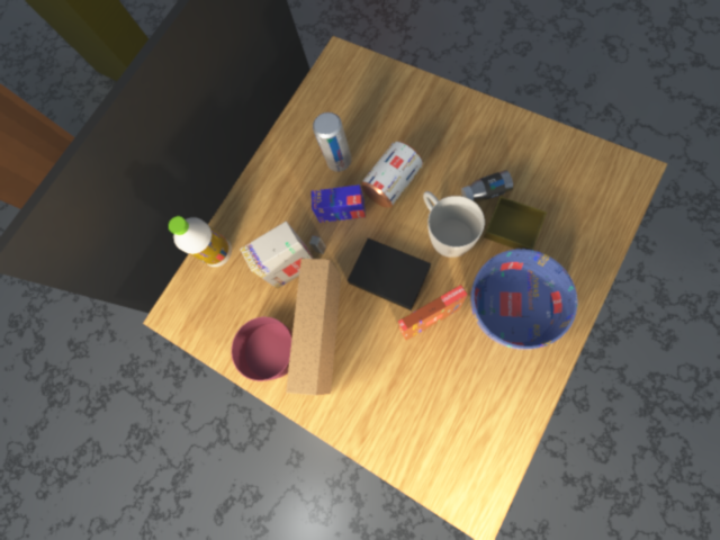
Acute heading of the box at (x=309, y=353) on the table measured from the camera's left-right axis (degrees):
86
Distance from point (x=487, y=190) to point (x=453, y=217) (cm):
8
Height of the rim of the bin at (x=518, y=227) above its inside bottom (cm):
3
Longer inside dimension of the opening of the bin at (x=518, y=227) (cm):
8
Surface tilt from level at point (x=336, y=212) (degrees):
89
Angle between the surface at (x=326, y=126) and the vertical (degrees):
90
